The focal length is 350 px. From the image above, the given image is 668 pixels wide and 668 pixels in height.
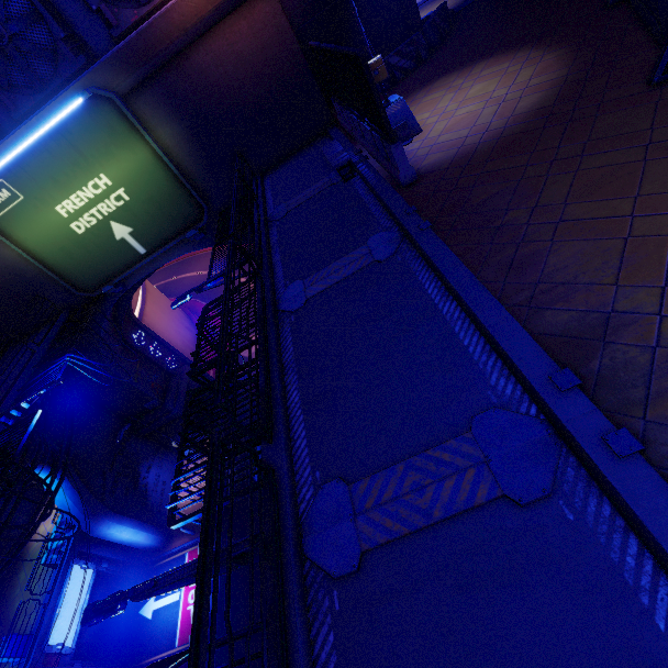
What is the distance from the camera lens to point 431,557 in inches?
141

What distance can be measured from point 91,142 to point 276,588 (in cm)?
1595

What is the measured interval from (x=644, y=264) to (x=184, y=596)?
80.4 feet

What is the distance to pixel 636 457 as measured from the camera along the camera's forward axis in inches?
125

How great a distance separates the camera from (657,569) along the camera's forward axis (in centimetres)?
278

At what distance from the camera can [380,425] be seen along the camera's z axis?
4831 mm

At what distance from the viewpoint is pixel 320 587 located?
3.91 metres

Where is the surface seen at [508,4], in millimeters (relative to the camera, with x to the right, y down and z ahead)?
(6776, -12770, 13657)

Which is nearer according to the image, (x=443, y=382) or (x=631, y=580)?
(x=631, y=580)

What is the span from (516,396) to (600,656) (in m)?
2.31

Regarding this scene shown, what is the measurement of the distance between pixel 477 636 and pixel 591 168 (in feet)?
22.3

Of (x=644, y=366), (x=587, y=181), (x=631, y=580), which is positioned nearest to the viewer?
(x=631, y=580)

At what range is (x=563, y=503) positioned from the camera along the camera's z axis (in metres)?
3.33

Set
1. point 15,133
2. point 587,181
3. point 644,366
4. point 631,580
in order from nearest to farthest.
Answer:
point 631,580, point 644,366, point 587,181, point 15,133

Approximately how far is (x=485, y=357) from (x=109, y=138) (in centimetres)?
1541

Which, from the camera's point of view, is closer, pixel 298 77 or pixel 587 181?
pixel 587 181

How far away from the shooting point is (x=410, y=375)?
202 inches

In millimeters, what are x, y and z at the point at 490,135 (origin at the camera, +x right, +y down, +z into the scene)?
(3615, -4563, 8086)

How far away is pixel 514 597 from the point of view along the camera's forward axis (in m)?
3.09

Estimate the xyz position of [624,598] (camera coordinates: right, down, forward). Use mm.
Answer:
(2329, 2117, 2769)

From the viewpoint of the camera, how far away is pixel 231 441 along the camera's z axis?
4.44 metres

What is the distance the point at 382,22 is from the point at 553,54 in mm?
9463

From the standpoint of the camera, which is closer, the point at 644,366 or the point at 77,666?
the point at 644,366
